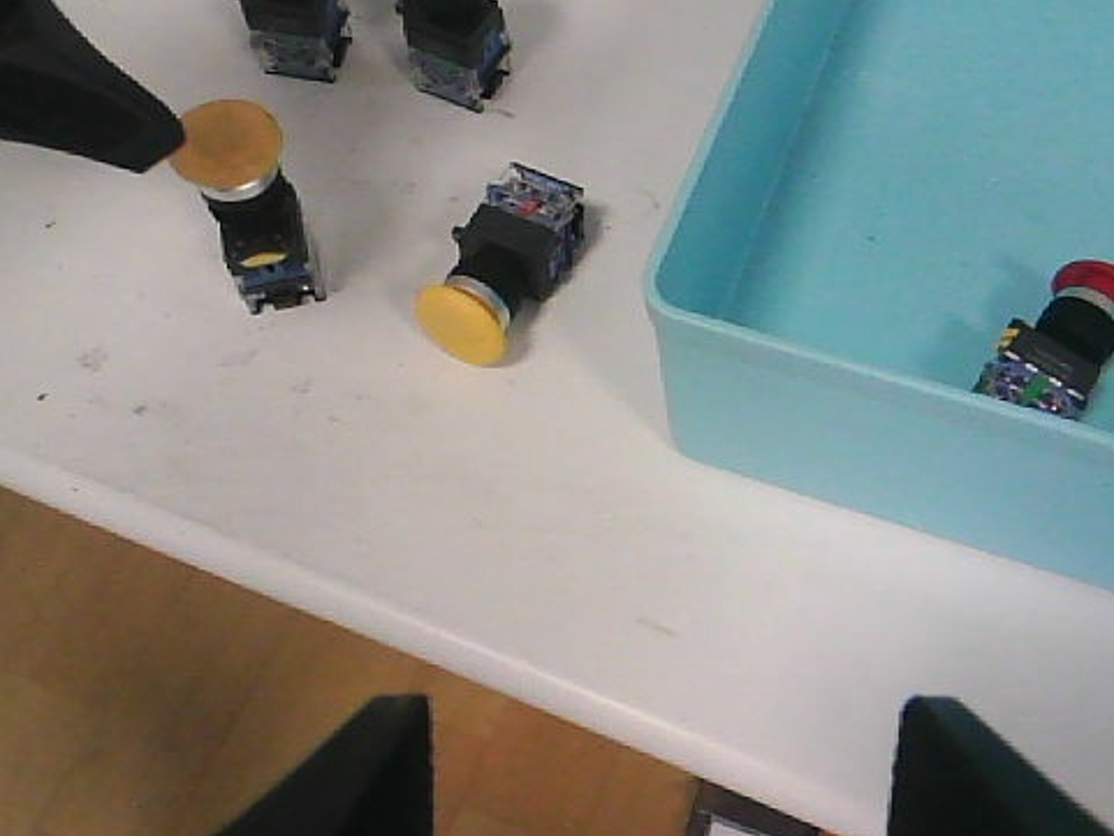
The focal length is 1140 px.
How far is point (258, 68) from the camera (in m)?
0.504
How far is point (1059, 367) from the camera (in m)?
0.408
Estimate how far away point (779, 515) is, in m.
0.420
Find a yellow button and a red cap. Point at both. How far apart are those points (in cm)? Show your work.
Yellow button: pixel (452, 316), depth ≈ 42.4 cm
Red cap: pixel (1101, 276), depth ≈ 42.1 cm
Offset in the image plane ≈ 23.9 cm
Depth offset = 42.4 − 42.1 = 0.3 cm
Straight-line distance = √(offset in the image plane² + depth offset²) = √(23.9² + 0.3²) = 23.9 cm
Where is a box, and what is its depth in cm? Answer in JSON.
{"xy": [932, 137], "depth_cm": 49.5}
